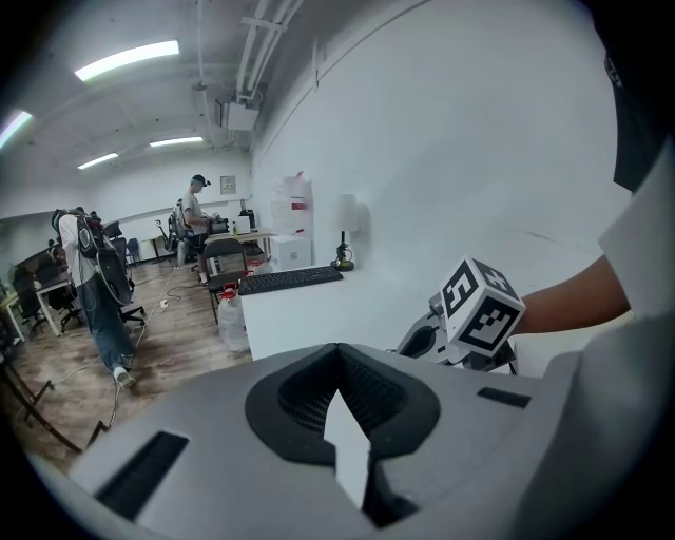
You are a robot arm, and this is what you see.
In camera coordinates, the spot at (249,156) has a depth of 3.91 metres.
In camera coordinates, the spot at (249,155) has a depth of 3.90 metres.
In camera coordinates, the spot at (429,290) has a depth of 0.56 metres.
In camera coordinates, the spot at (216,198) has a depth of 3.87 metres.
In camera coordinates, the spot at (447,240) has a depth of 0.47 metres.
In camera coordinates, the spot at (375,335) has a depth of 0.39 metres.
